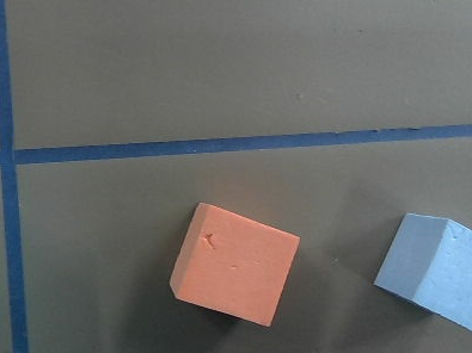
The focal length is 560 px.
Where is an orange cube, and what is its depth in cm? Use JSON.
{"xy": [234, 260], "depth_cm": 34.4}
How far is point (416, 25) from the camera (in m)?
0.44
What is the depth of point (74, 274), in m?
0.38
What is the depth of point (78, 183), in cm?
37.9
